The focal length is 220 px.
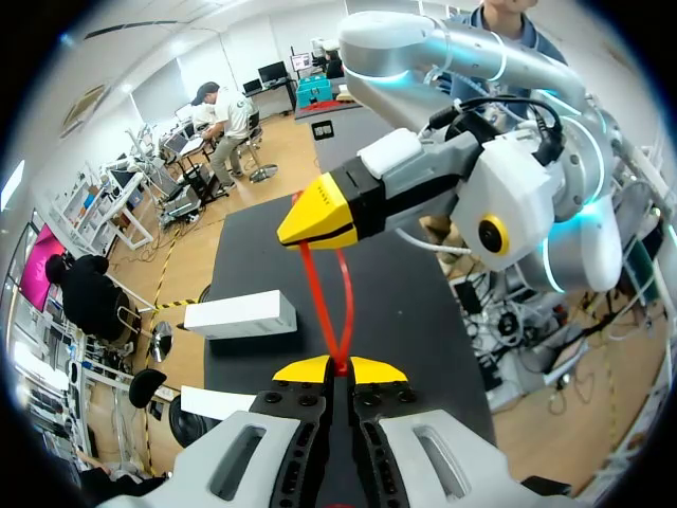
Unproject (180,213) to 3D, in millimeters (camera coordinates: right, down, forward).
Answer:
(-1980, -589, 2151)

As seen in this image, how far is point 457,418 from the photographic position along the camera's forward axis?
34.6 cm

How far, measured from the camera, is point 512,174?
0.087 m

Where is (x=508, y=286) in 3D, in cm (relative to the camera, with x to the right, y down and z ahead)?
(84.2, 12.5, 91.7)

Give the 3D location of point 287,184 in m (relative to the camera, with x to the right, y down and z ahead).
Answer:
(-0.604, -0.827, 2.256)

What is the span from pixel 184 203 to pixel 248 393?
99.92 inches

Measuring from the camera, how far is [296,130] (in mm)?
3151

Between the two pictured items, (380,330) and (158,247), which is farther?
(158,247)

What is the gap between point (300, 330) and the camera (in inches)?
20.49

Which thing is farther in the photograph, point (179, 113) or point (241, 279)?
point (179, 113)

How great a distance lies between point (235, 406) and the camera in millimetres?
327

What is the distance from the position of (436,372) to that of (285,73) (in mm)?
4801

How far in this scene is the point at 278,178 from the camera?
235.5 cm

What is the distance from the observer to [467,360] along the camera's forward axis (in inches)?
16.49

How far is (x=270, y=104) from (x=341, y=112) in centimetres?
352.0

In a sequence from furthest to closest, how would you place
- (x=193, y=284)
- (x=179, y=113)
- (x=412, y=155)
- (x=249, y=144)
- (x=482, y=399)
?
(x=179, y=113)
(x=249, y=144)
(x=193, y=284)
(x=482, y=399)
(x=412, y=155)

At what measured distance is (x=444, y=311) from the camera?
1.618 ft

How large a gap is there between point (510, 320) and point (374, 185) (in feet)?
4.237

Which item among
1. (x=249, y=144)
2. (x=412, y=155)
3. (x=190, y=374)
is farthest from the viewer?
(x=249, y=144)

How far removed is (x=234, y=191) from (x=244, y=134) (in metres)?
0.778

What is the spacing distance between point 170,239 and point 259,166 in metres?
1.420

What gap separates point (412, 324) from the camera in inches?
19.29

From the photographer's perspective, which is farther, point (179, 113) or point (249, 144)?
point (179, 113)
